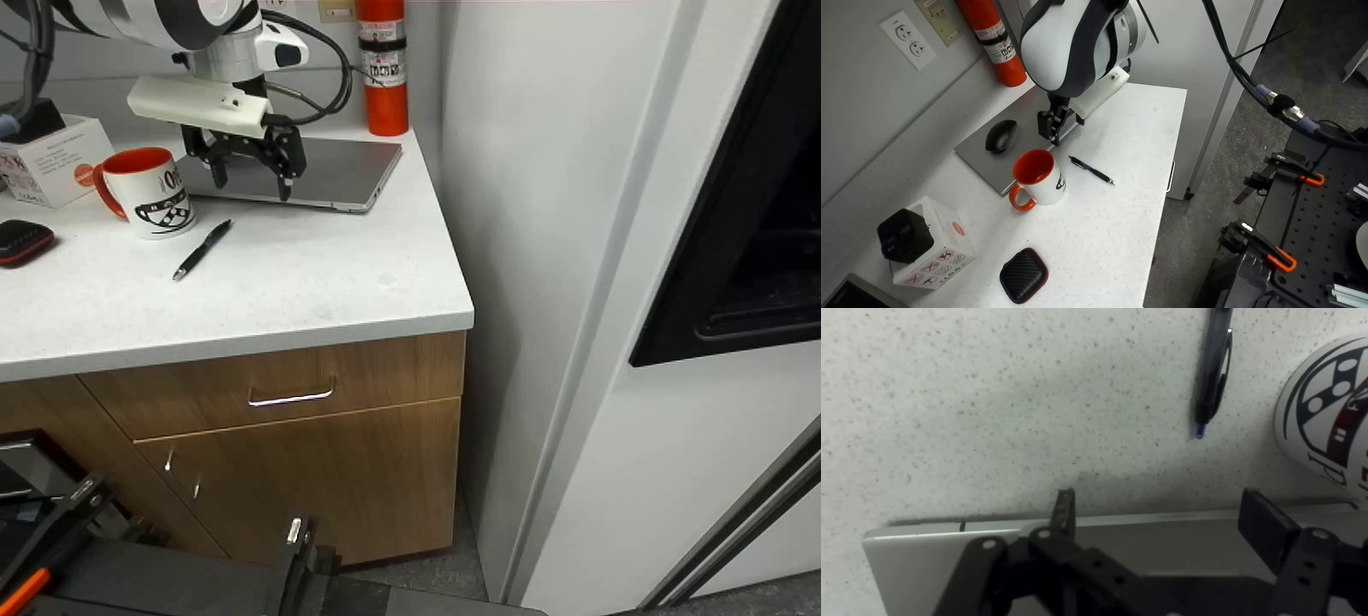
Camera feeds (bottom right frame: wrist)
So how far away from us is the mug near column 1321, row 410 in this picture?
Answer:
6.3 in.
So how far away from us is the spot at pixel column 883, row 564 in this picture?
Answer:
7.0 in.
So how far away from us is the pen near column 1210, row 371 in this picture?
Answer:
6.8 in.
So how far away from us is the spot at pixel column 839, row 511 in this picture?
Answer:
7.2 in.
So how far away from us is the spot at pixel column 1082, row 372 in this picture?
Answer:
6.6 in.
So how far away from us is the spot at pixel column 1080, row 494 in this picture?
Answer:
7.9 in.
